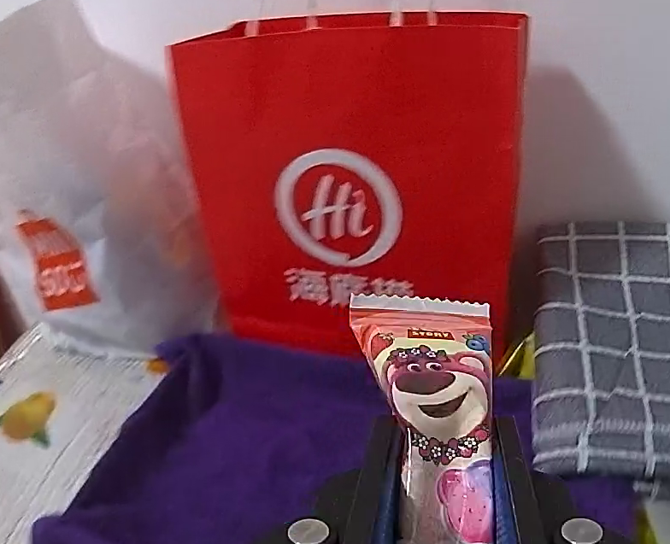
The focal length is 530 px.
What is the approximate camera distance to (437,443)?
10.2 centimetres

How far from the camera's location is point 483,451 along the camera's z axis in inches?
3.91

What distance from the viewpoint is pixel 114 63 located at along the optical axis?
19.40 inches

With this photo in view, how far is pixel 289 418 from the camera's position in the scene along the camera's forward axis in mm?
393

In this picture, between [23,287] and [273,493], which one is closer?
[273,493]

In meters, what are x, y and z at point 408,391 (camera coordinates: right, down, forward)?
(0.016, 0.026, 0.114)

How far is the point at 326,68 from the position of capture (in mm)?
294

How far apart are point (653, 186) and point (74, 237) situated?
19.08 inches

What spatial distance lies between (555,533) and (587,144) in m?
0.394

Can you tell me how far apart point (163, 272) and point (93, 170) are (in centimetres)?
10.6

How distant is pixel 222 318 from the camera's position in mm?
473

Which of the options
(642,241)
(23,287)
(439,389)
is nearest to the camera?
(439,389)

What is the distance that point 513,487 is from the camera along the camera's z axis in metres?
0.081

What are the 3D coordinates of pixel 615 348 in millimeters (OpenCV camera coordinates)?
(193, 53, 325)

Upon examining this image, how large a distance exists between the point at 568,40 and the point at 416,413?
362 millimetres

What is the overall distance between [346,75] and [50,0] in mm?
258

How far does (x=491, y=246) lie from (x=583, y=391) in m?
0.111

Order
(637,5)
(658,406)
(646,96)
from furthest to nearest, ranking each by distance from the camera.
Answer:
(646,96)
(637,5)
(658,406)

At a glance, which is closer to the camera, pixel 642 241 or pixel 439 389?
pixel 439 389

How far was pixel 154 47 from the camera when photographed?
472mm

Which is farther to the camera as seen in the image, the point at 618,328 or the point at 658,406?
the point at 618,328

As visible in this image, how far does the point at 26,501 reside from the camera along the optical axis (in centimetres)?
34.2

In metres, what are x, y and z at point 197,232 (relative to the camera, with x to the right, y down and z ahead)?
(-0.121, -0.034, 0.450)
